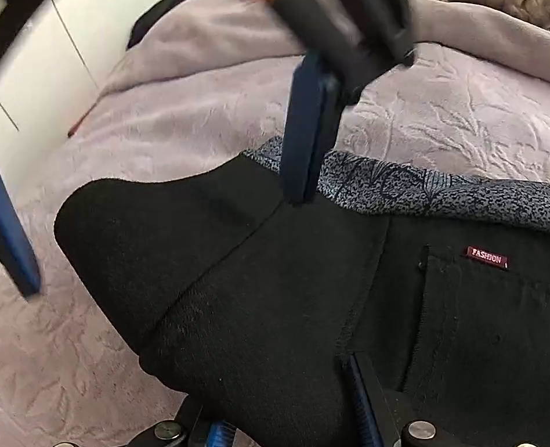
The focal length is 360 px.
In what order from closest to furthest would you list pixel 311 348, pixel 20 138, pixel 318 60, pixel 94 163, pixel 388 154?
1. pixel 318 60
2. pixel 311 348
3. pixel 388 154
4. pixel 94 163
5. pixel 20 138

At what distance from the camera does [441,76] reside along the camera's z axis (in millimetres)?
256

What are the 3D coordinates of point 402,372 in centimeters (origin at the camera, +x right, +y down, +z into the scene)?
(5.1, 5.9, 12.7)

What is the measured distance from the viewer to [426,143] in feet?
0.710

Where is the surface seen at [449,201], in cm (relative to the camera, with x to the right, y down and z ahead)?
(8.9, -1.3, 16.7)

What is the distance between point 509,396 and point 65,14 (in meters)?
1.343

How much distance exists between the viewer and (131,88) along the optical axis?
0.386 m

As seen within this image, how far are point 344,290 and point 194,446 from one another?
8.9cm

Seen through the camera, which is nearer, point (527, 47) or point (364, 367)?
point (364, 367)

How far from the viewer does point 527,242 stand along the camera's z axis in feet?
0.484

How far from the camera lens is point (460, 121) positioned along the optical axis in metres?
0.222

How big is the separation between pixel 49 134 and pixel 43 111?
0.080m

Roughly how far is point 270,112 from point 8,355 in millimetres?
260

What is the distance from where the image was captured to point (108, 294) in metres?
0.101

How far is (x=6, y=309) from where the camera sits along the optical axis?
8.20 inches

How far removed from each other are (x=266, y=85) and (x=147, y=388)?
25.7 centimetres

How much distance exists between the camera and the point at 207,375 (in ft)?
0.303

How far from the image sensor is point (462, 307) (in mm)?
139

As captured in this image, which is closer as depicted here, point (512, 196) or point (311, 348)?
point (311, 348)

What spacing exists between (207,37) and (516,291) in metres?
0.376

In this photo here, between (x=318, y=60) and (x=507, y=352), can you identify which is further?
(x=507, y=352)

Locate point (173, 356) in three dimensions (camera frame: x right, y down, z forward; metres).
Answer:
(-0.029, 0.037, 0.094)

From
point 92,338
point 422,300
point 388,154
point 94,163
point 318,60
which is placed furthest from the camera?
point 94,163
